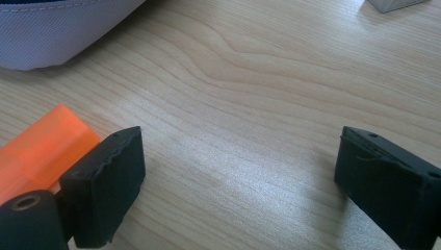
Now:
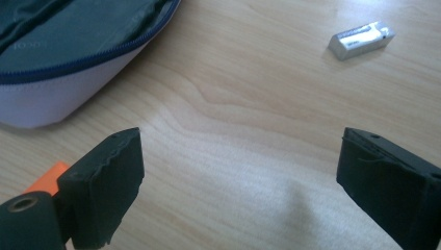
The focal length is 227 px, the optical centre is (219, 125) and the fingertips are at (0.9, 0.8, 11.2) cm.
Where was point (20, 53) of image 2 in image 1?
out of view
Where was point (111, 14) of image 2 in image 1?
out of view
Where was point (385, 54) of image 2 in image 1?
[432, 8]
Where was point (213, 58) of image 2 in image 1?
[238, 8]
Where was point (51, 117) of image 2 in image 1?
[50, 58]
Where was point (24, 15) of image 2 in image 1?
out of view
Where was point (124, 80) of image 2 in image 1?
[134, 27]
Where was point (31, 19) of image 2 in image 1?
out of view
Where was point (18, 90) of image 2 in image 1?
[11, 11]
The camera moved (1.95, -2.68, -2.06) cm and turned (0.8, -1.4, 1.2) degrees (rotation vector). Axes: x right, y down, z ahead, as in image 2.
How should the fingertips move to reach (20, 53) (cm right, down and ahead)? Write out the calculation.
In image 1: out of view, so can't triangulate
Estimated depth ≈ 17.3 cm
Right of the camera ≈ -15.4 cm
Down from the camera ≈ -5.5 cm
From the fingertips = (right, down, depth) − fingertips = (-15.4, -5.5, 17.3) − (0.9, 0.8, 11.2) = (-16.3, -6.3, 6.1) cm
Would closing now pinch that exact spot? no
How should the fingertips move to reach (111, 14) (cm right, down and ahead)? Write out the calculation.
In image 1: out of view, so can't triangulate
Estimated depth ≈ 19.2 cm
Right of the camera = (x − centre x) × depth ÷ focal length = (111 − 219) × 19.2 ÷ 227 = -9.1 cm
Down from the camera = (y − centre y) × depth ÷ focal length = (14 − 125) × 19.2 ÷ 227 = -9.4 cm
From the fingertips = (right, down, depth) − fingertips = (-9.1, -9.4, 19.2) − (0.9, 0.8, 11.2) = (-10.0, -10.2, 8.0) cm
Would closing now pinch that exact spot? no
